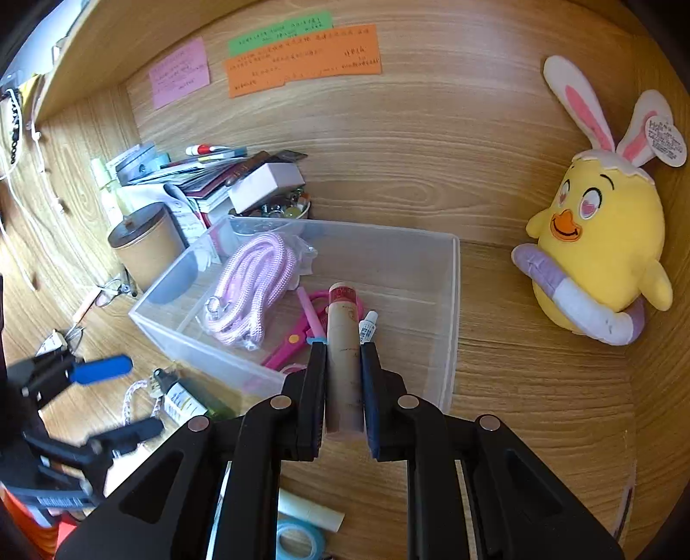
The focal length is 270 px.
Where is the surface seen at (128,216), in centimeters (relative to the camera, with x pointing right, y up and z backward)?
(-26.2, 8.7, -24.5)

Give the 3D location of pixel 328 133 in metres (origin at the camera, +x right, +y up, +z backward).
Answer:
(-0.014, 0.188, -0.288)

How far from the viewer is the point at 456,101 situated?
21.3cm

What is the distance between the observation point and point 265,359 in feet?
0.77

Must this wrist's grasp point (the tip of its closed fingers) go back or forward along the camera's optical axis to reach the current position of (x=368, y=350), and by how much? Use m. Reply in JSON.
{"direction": "back", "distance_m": 0.019}

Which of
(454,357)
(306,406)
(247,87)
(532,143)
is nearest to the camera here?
(306,406)

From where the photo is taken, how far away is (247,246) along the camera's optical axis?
0.27 m

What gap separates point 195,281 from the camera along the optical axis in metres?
0.26

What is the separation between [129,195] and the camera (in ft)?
0.89

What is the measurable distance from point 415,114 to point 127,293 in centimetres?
48.8

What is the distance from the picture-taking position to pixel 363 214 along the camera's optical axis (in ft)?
1.15

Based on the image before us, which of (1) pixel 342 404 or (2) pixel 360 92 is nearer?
(1) pixel 342 404

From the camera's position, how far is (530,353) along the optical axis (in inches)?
7.71

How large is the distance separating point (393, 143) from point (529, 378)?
11.14 inches

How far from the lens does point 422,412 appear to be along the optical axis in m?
0.07

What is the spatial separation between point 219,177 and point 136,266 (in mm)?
156

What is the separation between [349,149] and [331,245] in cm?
13.3

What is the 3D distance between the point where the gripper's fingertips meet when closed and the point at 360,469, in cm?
9.7

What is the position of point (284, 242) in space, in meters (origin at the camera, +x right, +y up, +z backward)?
(-0.054, 0.043, -0.255)

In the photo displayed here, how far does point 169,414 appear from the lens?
0.17 metres

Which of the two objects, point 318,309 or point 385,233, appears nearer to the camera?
point 385,233

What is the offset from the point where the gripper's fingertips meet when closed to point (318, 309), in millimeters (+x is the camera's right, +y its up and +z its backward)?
(-22, 15, -126)

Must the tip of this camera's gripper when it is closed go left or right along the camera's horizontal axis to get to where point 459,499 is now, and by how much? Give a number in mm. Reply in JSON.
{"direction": "right", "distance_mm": 24}

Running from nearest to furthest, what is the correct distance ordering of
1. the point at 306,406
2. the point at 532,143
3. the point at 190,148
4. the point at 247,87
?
the point at 306,406, the point at 532,143, the point at 247,87, the point at 190,148

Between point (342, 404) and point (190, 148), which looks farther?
point (190, 148)

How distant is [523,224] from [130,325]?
54.1cm

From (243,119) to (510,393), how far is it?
0.44m
